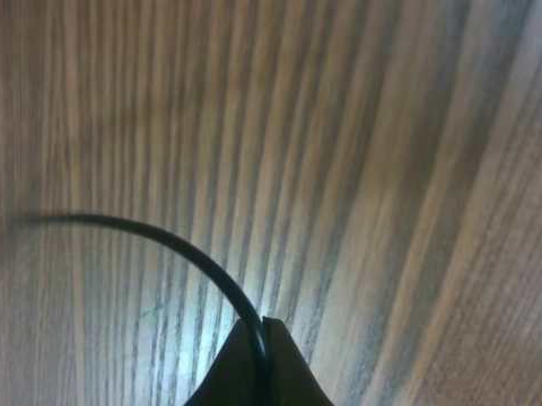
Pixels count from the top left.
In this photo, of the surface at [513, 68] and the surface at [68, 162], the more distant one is the surface at [68, 162].
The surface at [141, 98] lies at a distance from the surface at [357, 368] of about 12.8 cm.
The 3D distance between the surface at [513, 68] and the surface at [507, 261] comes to 5.9 cm.
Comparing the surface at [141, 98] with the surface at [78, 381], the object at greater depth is the surface at [78, 381].
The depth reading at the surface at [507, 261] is 11.9 cm.
